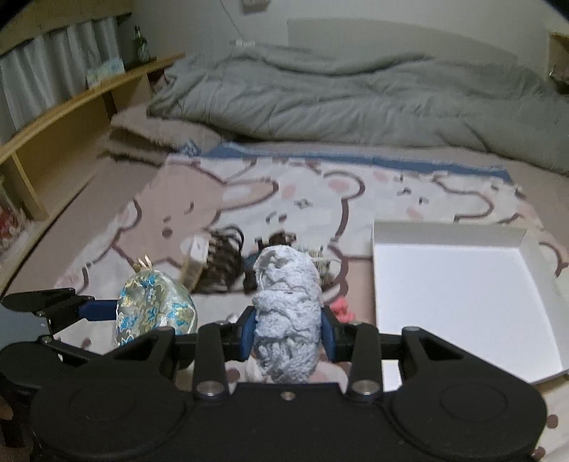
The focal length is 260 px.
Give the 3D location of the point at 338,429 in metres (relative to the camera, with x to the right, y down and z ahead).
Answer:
(0.010, 0.037, 0.043)

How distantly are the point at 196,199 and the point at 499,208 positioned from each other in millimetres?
691

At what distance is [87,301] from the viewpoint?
0.562ft

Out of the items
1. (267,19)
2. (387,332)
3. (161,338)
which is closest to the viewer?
(161,338)

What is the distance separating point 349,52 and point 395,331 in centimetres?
119.4

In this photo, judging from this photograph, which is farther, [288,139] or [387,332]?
[288,139]

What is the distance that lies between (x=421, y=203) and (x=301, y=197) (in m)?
0.250

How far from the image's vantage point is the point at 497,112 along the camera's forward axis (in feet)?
2.049

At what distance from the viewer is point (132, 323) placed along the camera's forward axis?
0.160 m

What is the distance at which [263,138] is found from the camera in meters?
0.787

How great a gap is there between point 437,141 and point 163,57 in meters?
1.446

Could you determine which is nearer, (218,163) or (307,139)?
(218,163)

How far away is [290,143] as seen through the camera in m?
0.766

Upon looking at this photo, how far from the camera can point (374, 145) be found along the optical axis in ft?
2.343

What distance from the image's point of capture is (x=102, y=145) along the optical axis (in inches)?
30.12

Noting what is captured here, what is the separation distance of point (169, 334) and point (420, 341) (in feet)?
0.287

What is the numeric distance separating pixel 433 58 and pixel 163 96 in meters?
1.060

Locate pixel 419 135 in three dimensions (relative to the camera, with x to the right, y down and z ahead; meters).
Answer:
(0.388, -0.336, 0.679)

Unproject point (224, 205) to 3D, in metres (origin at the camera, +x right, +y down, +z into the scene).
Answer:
(-0.141, -0.088, 0.546)

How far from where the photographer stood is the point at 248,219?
0.502 meters

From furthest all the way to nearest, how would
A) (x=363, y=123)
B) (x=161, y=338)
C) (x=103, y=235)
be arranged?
1. (x=363, y=123)
2. (x=103, y=235)
3. (x=161, y=338)

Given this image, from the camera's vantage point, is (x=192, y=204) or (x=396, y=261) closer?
(x=396, y=261)

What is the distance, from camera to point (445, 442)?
0.033 meters
